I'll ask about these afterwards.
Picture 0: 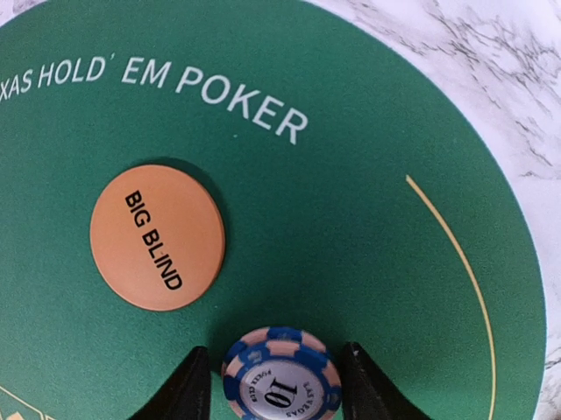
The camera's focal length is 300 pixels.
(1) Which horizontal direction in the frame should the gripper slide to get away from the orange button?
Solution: right
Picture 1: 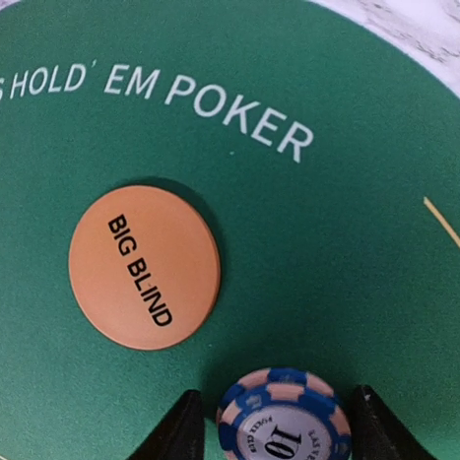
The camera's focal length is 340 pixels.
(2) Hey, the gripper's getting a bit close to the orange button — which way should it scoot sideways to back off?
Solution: right
